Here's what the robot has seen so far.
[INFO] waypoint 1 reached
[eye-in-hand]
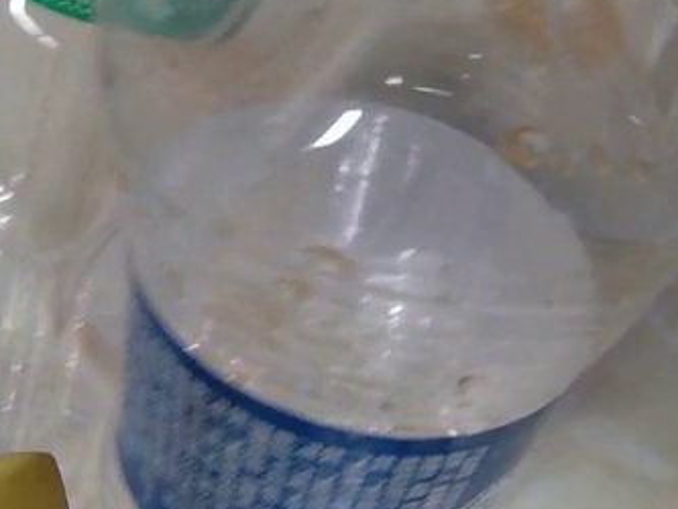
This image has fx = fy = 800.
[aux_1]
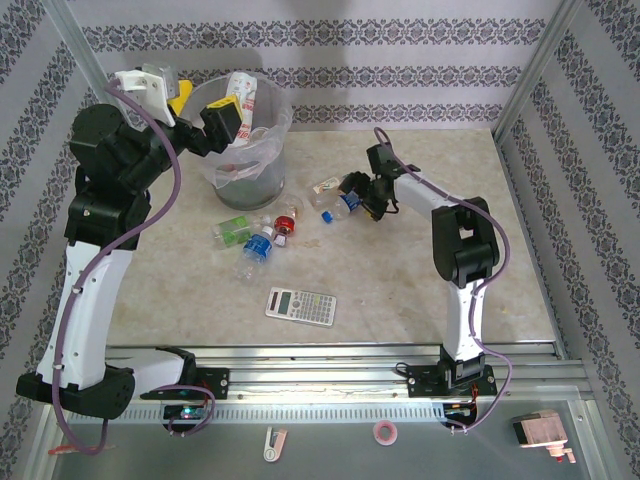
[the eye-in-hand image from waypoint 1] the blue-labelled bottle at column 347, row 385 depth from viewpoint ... 8 centimetres.
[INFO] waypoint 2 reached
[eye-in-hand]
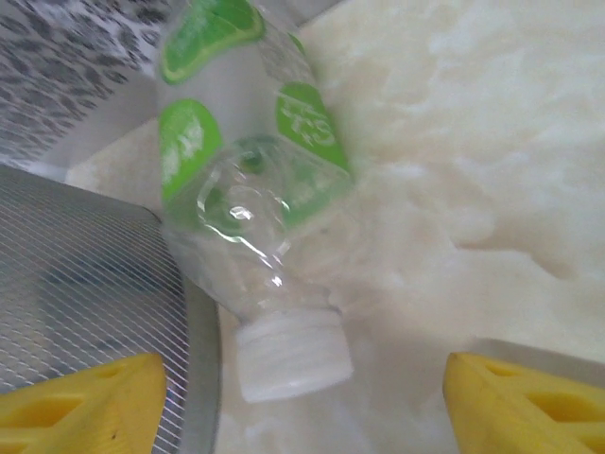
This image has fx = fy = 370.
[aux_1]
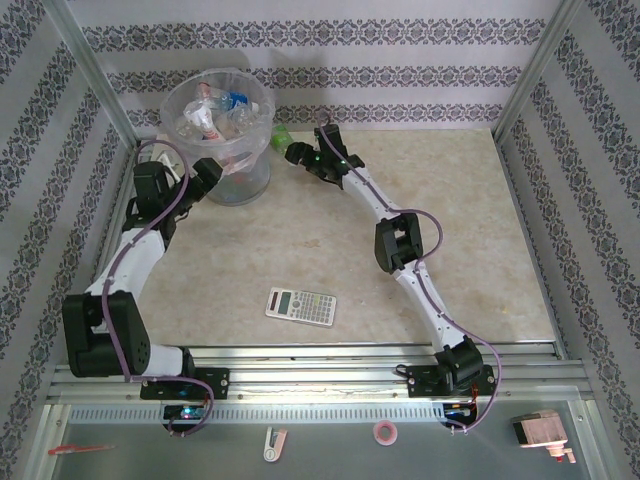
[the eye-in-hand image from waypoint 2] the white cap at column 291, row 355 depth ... 10 centimetres.
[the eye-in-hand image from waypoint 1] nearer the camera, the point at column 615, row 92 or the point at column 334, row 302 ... The point at column 334, row 302.
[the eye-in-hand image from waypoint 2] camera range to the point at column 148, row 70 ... 24 centimetres.
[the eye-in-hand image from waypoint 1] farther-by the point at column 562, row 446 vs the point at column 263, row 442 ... 5 centimetres.
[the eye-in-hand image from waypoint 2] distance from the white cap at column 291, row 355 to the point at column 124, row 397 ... 4 centimetres.
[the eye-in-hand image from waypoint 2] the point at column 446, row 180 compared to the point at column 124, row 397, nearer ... The point at column 124, row 397.
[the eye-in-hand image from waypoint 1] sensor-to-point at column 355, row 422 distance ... 8 centimetres.
